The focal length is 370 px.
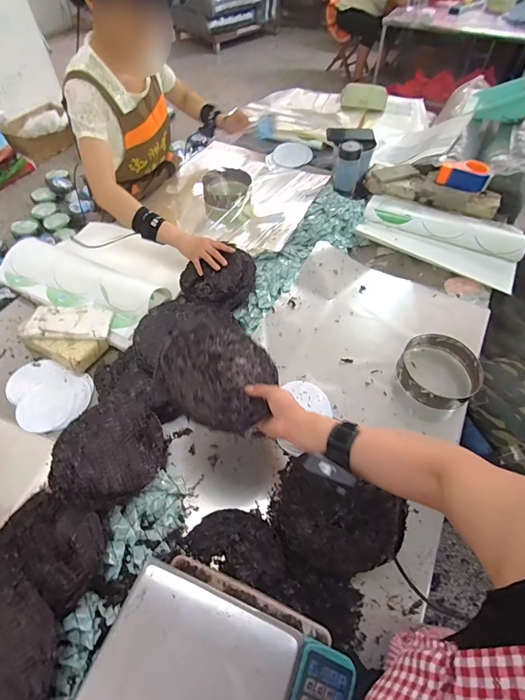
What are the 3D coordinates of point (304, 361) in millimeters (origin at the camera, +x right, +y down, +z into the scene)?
(101, 27, 902)

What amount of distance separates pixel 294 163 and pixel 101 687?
59.71 inches

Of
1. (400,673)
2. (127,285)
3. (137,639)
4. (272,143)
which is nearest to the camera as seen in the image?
(400,673)

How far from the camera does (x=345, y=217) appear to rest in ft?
3.89

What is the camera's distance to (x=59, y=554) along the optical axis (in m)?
0.59

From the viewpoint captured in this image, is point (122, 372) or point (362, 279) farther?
point (362, 279)

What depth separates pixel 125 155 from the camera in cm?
115.5

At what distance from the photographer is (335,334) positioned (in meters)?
0.97

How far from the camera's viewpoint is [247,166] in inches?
57.18

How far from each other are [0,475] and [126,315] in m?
0.44

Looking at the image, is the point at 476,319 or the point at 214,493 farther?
the point at 476,319

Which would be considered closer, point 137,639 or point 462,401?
point 137,639

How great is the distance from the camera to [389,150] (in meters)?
1.42

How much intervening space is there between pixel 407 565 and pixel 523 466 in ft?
1.55

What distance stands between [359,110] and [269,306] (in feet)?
3.97

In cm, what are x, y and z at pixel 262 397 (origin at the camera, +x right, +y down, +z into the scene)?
(0.0, 7.6, 59.5)

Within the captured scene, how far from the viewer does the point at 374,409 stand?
82.5cm

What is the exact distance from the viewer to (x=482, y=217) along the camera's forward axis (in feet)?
4.09

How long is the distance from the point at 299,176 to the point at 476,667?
1.39 m

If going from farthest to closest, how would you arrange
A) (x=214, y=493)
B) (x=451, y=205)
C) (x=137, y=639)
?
1. (x=451, y=205)
2. (x=214, y=493)
3. (x=137, y=639)

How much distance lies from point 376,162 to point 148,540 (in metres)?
1.38

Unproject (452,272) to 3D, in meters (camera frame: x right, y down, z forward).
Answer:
(0.552, -0.226, 1.080)

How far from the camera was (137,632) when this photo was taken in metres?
0.47
